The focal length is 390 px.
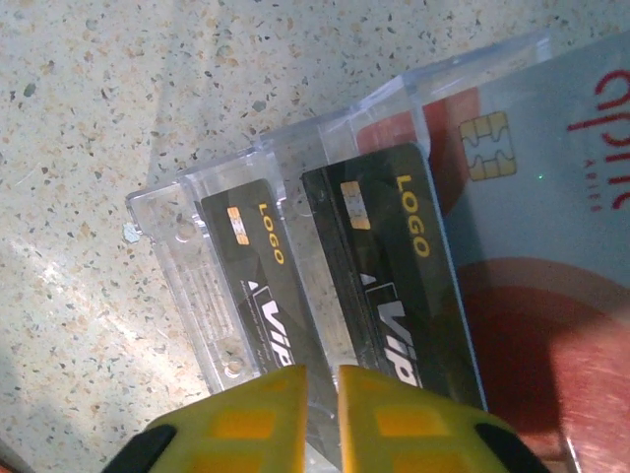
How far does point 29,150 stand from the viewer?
14.7 centimetres

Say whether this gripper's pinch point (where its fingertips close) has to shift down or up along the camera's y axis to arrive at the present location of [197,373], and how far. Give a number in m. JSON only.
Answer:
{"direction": "down", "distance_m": 0.023}

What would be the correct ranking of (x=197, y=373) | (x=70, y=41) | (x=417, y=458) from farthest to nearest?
(x=197, y=373), (x=70, y=41), (x=417, y=458)

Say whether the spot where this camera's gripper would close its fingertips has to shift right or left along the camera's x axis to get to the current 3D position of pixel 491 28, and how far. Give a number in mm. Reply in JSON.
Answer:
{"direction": "right", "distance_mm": 69}

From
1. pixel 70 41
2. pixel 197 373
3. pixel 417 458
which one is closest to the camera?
pixel 417 458

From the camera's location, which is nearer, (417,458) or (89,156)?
(417,458)

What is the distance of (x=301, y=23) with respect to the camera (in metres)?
0.147

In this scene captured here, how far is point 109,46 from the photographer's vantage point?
5.63 inches

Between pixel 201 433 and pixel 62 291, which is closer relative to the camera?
pixel 201 433

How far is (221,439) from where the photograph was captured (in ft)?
0.198

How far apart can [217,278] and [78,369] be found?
0.072 metres

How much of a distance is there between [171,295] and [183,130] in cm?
6.7

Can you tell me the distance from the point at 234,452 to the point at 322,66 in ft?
0.449

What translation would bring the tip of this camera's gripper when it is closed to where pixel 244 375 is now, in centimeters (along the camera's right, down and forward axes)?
(-3.3, 2.5, 7.5)

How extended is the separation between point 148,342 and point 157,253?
3.9cm

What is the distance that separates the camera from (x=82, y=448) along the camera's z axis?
0.169m

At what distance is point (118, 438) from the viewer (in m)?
0.169

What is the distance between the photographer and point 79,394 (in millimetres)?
164

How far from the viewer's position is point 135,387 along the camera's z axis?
0.166 metres

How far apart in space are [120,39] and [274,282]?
0.111 meters

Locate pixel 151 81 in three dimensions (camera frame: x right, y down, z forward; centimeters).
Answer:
(-6.3, -6.1, 14.6)

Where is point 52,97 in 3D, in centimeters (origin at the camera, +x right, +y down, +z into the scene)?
(-10.0, -5.4, 14.4)

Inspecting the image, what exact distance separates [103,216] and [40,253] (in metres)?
0.030

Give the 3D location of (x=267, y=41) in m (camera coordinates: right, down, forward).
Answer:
(-0.019, -0.076, 0.147)

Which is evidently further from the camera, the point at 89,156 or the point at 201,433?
the point at 89,156

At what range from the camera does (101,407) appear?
0.166 m

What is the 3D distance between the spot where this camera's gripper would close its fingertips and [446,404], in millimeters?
33
